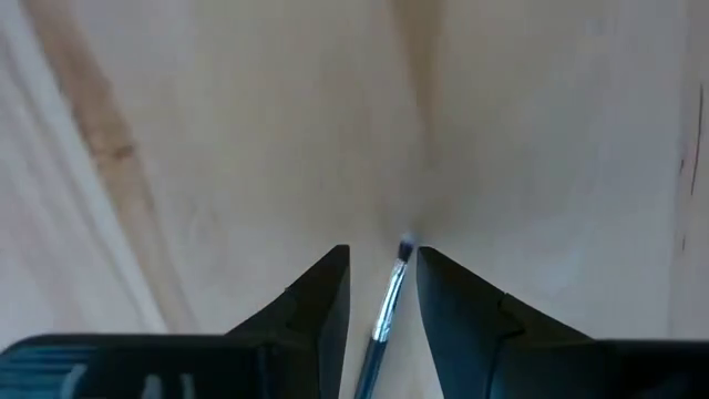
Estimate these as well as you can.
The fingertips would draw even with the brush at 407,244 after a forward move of 0.02 m.
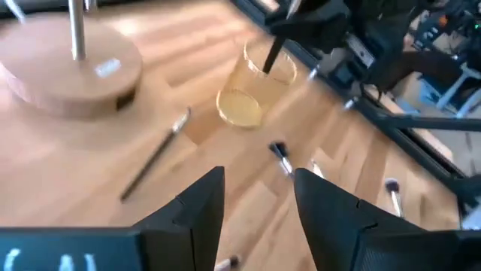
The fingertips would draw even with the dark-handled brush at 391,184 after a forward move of 0.30 m.
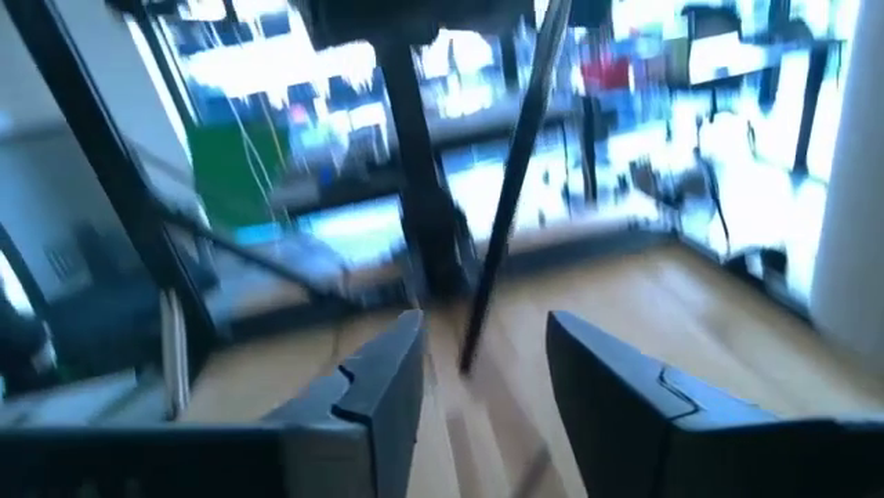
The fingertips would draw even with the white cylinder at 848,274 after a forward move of 0.11 m.
